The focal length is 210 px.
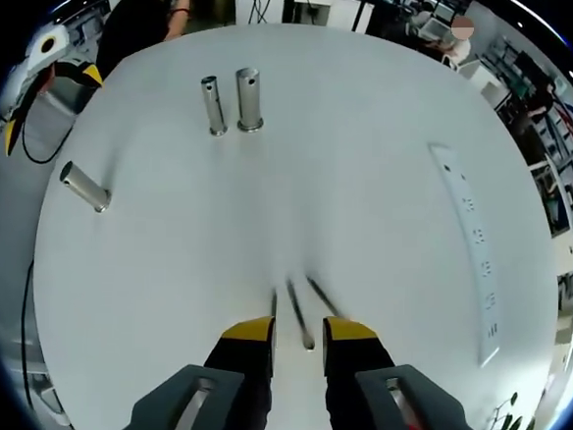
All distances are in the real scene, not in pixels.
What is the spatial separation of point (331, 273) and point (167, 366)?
14.4cm

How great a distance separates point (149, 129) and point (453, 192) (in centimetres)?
35.4

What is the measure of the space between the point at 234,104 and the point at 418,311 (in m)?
0.27

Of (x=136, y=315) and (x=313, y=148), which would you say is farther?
(x=313, y=148)

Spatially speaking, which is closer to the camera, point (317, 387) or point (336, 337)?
point (336, 337)

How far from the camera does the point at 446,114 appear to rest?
0.835 feet

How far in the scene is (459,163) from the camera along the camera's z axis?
20.6 cm

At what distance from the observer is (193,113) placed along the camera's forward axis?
0.19 metres

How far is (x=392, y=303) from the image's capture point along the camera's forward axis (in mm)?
135

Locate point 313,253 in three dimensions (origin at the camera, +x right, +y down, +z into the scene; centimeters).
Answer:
(1.9, 2.8, 14.6)

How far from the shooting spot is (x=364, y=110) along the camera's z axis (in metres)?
0.21

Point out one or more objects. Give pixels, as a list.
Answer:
- white power strip (472,252)

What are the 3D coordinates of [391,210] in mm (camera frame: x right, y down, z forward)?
(92, -5, 165)

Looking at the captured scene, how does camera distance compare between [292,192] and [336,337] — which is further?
[292,192]

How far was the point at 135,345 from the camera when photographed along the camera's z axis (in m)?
0.10

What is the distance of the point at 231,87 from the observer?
21.3 cm

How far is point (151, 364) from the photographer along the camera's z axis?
101 mm
